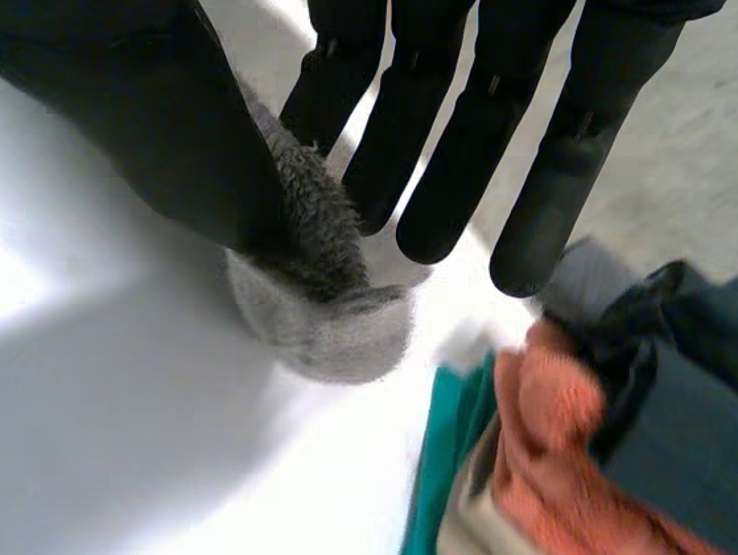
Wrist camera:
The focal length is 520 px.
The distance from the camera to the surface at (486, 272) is 0.581 m.
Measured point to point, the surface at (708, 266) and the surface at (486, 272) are 0.227 m apart.
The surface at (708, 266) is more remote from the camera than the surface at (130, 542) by 0.380 m.
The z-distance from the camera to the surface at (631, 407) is 0.175 m.
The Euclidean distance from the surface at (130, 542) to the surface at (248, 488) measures 0.050 m.
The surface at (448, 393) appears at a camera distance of 0.341 m.
